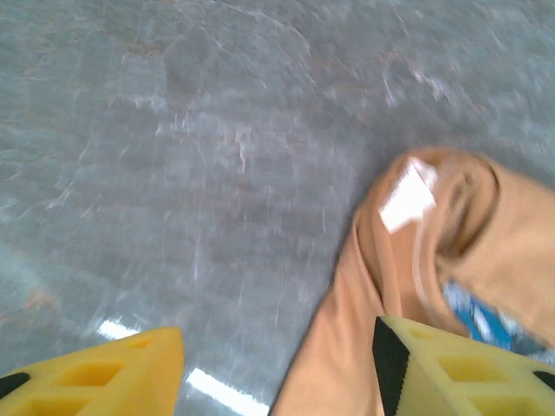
Query: I'd like to know the distance between the spot at pixel (408, 281) and the neck label at pixel (406, 198). Answer in m.
Result: 0.047 meters
Query: Give the depth of the spot at pixel (304, 165) relative to the camera. Answer in m.
Result: 0.184 meters
Query: how far away is the neck label at pixel (406, 198) from the camera in this shot
Answer in m.
Result: 0.160 meters
Query: How far from the camera would you say the spot at pixel (408, 281) is (m)?
Result: 0.177 meters
Query: Range to the spot at pixel (537, 224) (m)?
Result: 0.166 meters
